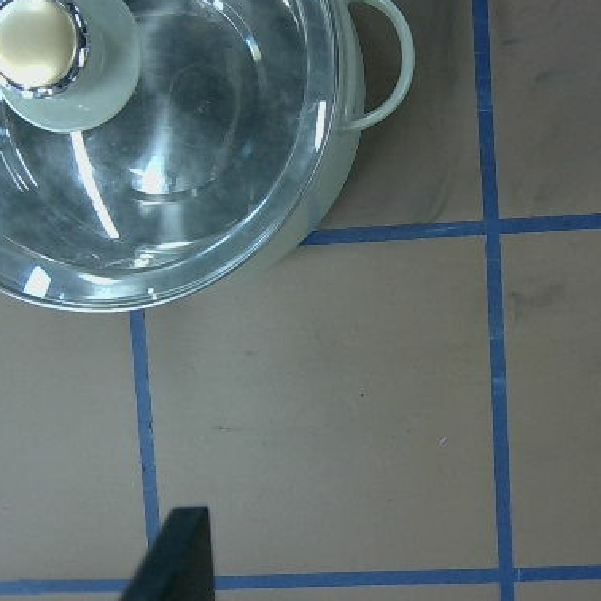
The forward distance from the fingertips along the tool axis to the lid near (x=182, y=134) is 28.3 cm.
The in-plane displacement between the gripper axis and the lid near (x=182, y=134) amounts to 12.7 cm left and 9.8 cm up.
